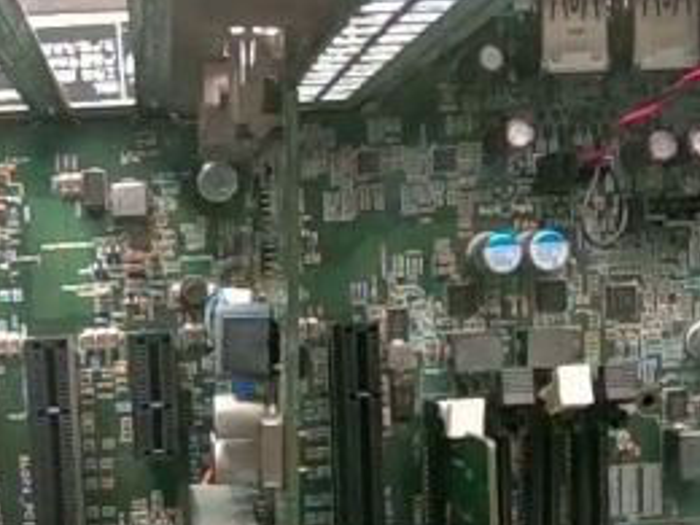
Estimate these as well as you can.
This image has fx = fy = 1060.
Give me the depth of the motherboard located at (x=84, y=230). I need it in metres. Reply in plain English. The motherboard located at (x=84, y=230) sits 0.211 m from the camera.
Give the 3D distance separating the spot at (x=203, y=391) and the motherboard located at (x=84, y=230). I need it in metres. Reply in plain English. The vector from the spot at (x=203, y=391) to the motherboard located at (x=84, y=230) has a length of 0.041 m.
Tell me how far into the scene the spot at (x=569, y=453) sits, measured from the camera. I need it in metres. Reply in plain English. From the lens, the spot at (x=569, y=453) is about 0.225 m away.
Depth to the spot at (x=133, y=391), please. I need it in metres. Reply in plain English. The distance between the lens and the spot at (x=133, y=391) is 0.210 m.
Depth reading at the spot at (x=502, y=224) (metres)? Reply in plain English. The estimated depth of the spot at (x=502, y=224) from the camera is 0.227 m.
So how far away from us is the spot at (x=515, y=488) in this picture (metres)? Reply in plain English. The distance between the lens and the spot at (x=515, y=488) is 0.224 m.
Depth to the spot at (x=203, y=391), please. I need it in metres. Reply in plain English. The spot at (x=203, y=391) is at a depth of 0.213 m.
